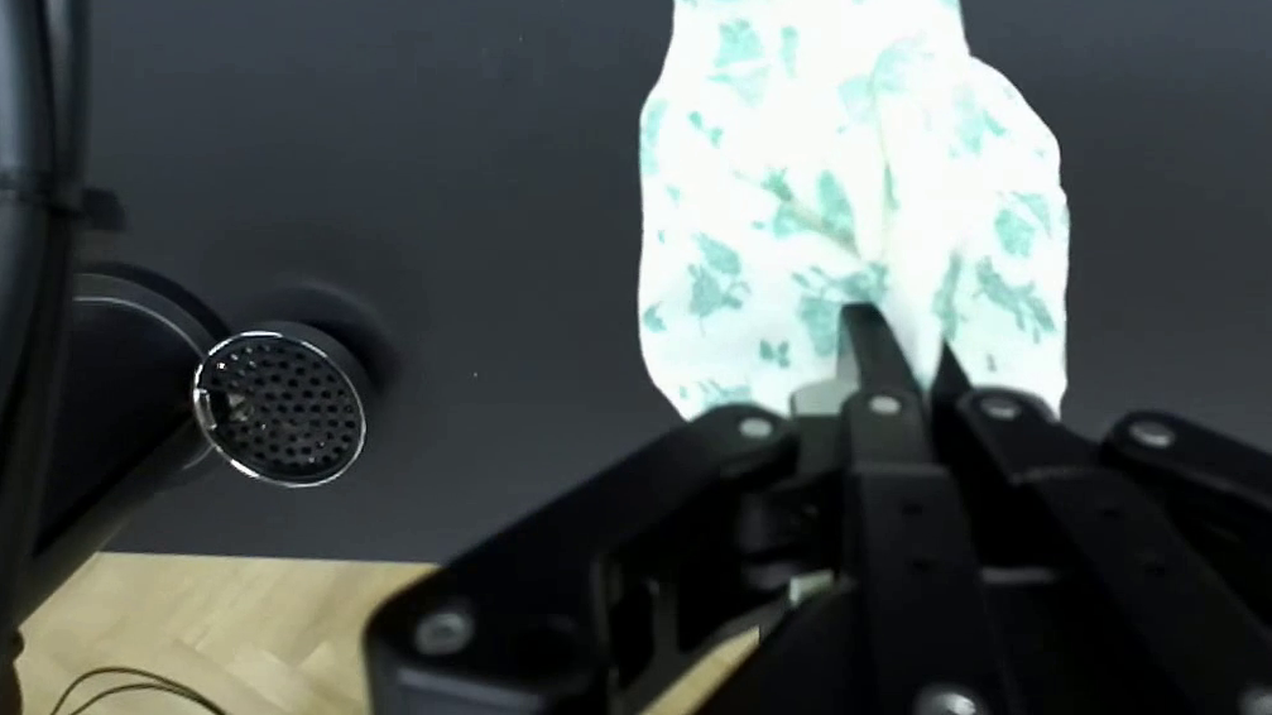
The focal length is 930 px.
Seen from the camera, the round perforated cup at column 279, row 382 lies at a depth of 47.1 cm.
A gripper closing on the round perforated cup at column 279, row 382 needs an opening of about 9.0 cm.
